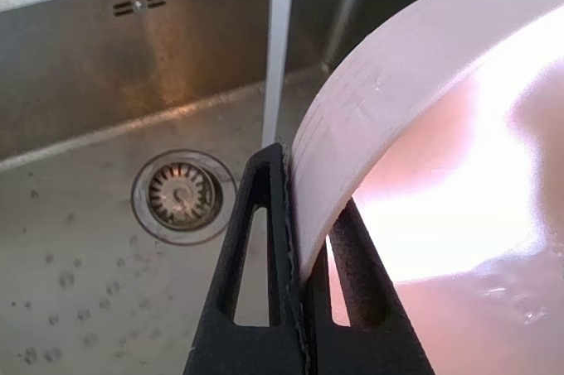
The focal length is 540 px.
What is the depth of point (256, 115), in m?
0.62
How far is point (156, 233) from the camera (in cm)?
56.8
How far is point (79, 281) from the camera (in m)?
0.55
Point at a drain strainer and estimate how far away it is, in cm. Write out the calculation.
Location: (182, 186)
Endpoints: (172, 242), (192, 151)
Size in pixels = √((192 − 172)² + (242 − 151)²) = 93 px
Physical size ≈ 10.4 cm
Distance = focal length × physical size ÷ size in pixels = 540 × 10.4 ÷ 93 = 60.4 cm
